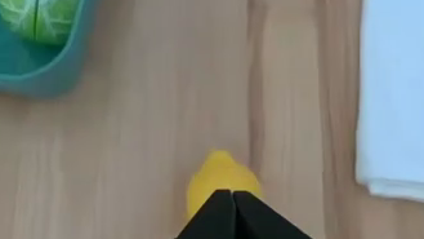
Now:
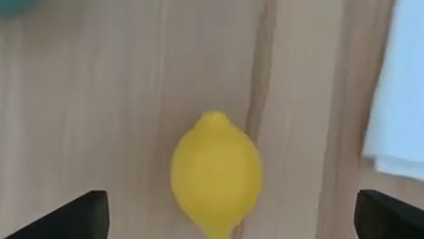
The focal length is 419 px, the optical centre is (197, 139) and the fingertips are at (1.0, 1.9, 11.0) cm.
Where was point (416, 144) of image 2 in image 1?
[402, 166]
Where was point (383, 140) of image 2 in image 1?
[371, 163]
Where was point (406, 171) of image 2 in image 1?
[399, 191]
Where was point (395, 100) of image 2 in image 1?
[375, 130]
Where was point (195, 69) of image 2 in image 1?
[201, 124]
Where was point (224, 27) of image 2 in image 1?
[222, 90]
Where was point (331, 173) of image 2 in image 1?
[332, 206]
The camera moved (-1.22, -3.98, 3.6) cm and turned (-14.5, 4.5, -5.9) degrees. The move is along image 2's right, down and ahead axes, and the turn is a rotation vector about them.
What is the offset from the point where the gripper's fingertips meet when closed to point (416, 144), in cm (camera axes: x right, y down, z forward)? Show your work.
Match in image 1: (402, 166)
Lens distortion: small
Corrected for the turn = (402, 166) rotated by (14.5, -4.5, 5.9) degrees = (366, 79)
Disparity in y = 79 - 144 = -65 px
Pixels from centre = 79 - 139 = -60 px
Depth = (focal length · move down - pixels from centre · move ahead) / disparity = (419 · (-3.98) - (-60) · 3.6) / (-65) = (-1667.62 - (-216)) / (-65) = -1451.62 / (-65) = 22.3 cm
Right of the camera ≈ 11.8 cm
Down from the camera ≈ 0.2 cm
Offset = (right, down, depth) - fingertips = (11.8, 0.2, 22.3) - (1.0, 1.9, 11.0) = (10.8, -1.7, 11.3) cm
Is that point where the fingertips would close? no
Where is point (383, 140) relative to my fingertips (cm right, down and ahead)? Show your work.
Match in image 1: (371, 163)
Lens distortion: small
Corrected for the turn = (371, 163) rotated by (14.5, -4.5, 5.9) degrees = (337, 73)
Disparity in y = 73 - 140 = -67 px
Pixels from centre = 73 - 139 = -66 px
Depth = (focal length · move down - pixels from centre · move ahead) / disparity = (419 · (-3.98) - (-66) · 3.6) / (-67) = (-1667.62 - (-237.6)) / (-67) = -1430.02 / (-67) = 21.3 cm
Right of the camera = (x - centre x) · depth / focal length = (383 - 197) · 21.3 / 419 = 9.5 cm
Down from the camera = (y - centre y) · depth / focal length = (140 - 139) · 21.3 / 419 = 0.1 cm
Offset = (right, down, depth) - fingertips = (9.5, 0.1, 21.3) - (1.0, 1.9, 11.0) = (8.5, -1.8, 10.3) cm
Is that point where the fingertips would close? no
